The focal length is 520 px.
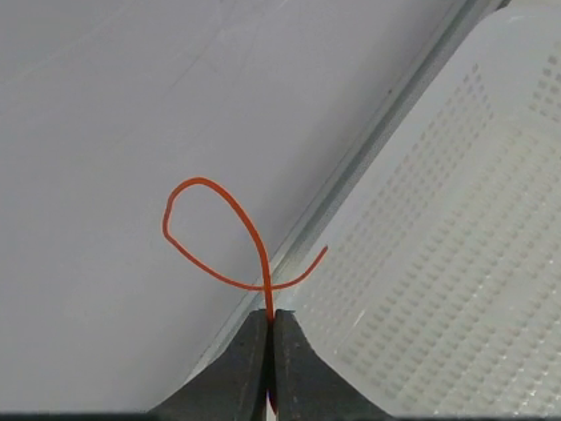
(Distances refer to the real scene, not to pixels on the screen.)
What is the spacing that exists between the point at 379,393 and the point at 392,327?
6.0 cm

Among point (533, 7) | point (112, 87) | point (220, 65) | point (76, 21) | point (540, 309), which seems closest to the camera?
point (76, 21)

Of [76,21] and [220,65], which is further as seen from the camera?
[220,65]

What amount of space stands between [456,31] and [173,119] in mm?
332

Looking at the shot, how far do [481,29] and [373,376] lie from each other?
11.71 inches

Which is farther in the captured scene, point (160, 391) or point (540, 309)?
point (160, 391)

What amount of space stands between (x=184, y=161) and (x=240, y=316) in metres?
0.227

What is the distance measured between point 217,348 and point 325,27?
33.5 centimetres

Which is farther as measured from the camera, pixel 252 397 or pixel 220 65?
pixel 220 65

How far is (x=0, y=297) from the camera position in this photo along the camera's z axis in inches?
12.09

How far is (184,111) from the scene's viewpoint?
347 mm

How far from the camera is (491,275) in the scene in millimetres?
447

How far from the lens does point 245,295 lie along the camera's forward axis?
554 mm

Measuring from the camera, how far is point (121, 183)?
0.336 metres

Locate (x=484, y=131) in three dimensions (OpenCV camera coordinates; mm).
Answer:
(181, -70, 479)

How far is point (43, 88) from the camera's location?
256 millimetres

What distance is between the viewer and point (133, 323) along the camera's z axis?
1.452ft

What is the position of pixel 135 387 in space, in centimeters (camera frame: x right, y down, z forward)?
(-15.1, 18.1, 51.2)

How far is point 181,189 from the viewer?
39.3 centimetres

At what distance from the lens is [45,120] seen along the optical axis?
0.267 metres

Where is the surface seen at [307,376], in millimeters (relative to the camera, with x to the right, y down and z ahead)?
(4, 30, 90)

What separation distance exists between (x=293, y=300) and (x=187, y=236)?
103 millimetres

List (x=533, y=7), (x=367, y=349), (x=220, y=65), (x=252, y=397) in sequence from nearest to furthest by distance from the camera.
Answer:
(x=252, y=397) < (x=220, y=65) < (x=533, y=7) < (x=367, y=349)
